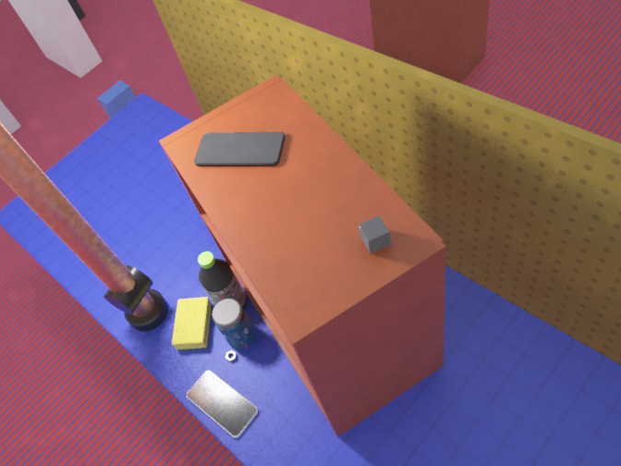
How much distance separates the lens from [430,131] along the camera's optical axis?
120.7cm

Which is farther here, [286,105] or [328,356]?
[286,105]

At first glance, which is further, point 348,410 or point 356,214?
point 348,410

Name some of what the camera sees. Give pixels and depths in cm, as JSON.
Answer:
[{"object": "cube", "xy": [374, 234], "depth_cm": 75.8}, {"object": "bottle", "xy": [220, 280], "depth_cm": 112.5}, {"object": "sponge", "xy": [192, 324], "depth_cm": 119.6}, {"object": "phone", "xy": [222, 403], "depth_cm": 111.6}]

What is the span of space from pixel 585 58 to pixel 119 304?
2.252 metres

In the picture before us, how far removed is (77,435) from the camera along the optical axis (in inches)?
76.93

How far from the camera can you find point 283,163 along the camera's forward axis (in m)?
0.900

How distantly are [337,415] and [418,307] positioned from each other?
0.259 metres

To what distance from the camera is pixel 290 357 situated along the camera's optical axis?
3.728ft

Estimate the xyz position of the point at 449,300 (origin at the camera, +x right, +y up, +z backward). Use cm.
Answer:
(27.5, -13.3, -116.7)

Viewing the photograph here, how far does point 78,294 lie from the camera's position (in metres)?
1.336

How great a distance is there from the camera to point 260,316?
1219 mm

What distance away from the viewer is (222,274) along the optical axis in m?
1.125

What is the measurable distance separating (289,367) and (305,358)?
39.0cm

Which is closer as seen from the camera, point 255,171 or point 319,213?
point 319,213

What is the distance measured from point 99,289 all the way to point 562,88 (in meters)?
2.036

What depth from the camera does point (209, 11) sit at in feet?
4.777

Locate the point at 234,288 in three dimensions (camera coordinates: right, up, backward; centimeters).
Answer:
(-15.4, -11.3, -116.8)
